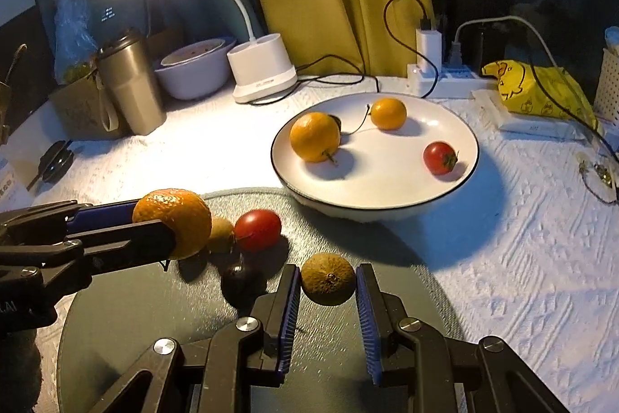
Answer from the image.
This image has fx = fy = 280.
Q1. A hand reaching in from which edge of the photo is less likely to knock the lilac bowl near [191, 73], left or right?
A1. Right.

Q2. If the lilac bowl near [191, 73] were pushed sideways toward the image's nearest edge, would it go right or left?
A2. Left.

